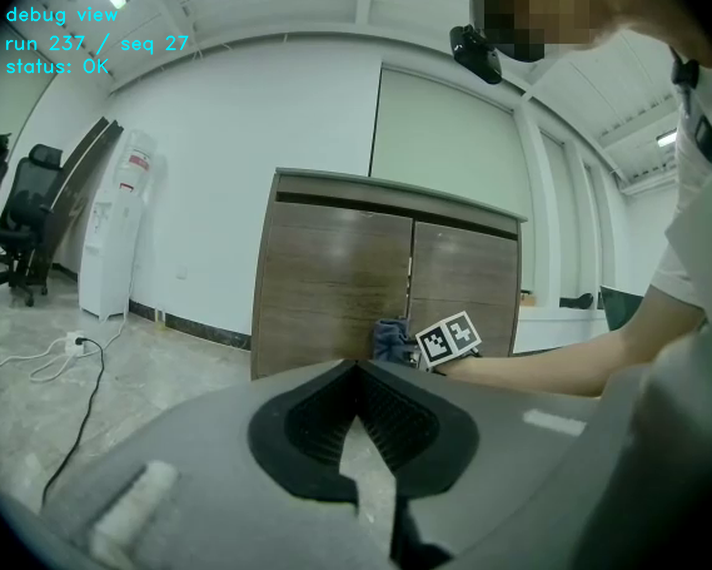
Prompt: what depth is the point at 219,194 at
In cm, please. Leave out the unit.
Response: 90.6

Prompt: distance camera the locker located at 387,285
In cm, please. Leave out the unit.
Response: 45.6

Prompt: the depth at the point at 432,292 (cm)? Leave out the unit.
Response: 46.6

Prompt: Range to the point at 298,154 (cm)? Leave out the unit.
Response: 94.4

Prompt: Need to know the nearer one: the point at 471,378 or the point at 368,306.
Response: point at 471,378

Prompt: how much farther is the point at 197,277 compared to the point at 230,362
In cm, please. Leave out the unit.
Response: 14.0

